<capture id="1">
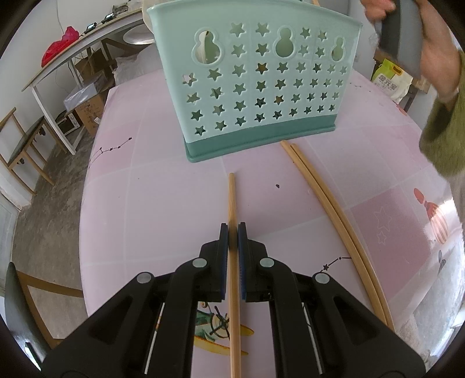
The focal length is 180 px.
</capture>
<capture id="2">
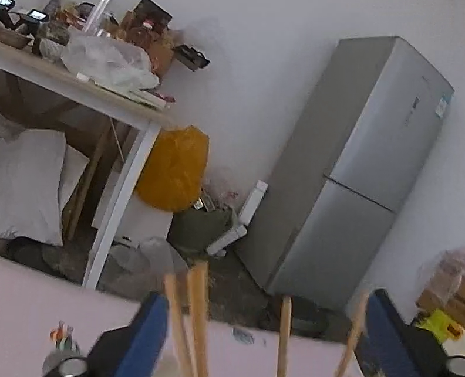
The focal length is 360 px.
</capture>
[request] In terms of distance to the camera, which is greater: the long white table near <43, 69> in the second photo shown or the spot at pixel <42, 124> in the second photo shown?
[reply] the spot at pixel <42, 124> in the second photo shown
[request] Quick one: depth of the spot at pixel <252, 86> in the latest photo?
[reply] 216.9 centimeters
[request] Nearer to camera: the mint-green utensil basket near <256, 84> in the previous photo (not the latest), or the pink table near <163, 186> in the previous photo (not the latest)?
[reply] the mint-green utensil basket
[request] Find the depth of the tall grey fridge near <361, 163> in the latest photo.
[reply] 183.4 centimeters
